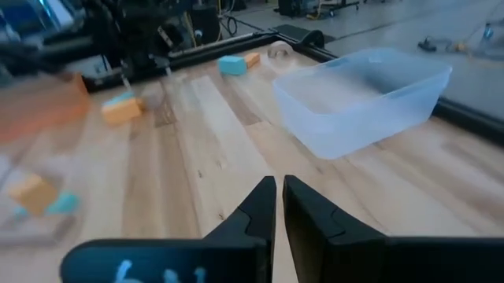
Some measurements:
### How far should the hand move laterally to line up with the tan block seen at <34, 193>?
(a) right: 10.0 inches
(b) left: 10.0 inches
b

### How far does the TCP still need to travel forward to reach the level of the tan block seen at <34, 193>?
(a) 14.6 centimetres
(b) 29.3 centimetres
a

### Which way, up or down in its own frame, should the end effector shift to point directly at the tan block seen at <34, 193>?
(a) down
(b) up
a

